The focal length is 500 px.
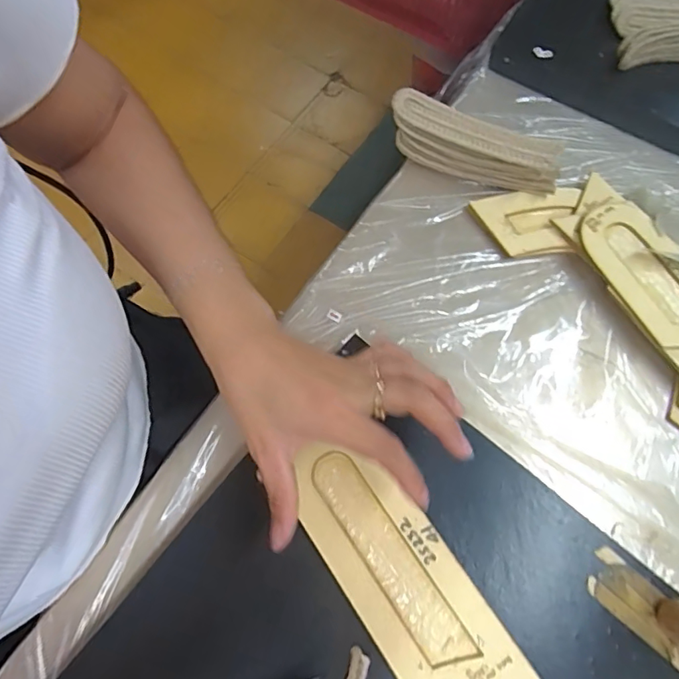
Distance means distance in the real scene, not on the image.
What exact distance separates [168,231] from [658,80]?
18.68 inches

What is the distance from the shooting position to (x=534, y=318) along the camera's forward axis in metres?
0.40

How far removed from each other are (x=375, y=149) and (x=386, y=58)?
234 millimetres

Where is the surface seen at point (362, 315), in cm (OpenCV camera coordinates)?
(1.9, -2.0, 40.8)

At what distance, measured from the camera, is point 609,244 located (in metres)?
0.40

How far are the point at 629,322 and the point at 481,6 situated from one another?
72.7 cm

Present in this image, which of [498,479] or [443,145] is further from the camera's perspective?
[443,145]

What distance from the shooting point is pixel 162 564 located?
354mm

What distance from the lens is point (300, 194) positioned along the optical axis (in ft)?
4.24

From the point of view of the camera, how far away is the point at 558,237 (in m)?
0.42

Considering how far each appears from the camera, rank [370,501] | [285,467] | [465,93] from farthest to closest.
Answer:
[465,93]
[370,501]
[285,467]

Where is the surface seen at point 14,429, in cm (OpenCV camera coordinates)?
(-12.8, 3.5, 20.9)

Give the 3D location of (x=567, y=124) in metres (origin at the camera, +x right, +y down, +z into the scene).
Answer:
(0.220, -0.207, 0.463)

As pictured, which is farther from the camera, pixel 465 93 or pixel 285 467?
pixel 465 93

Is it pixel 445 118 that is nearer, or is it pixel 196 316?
pixel 196 316

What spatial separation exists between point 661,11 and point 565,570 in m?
0.53

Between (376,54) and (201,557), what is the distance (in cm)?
133.9

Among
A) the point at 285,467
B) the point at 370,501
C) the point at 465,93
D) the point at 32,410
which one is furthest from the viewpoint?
the point at 465,93

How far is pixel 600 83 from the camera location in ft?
1.53

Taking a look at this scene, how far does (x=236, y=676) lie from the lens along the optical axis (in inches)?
12.55

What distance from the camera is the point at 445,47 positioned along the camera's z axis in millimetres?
1005

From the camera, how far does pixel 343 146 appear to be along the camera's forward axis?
1.34m

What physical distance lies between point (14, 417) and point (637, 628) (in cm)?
36.7
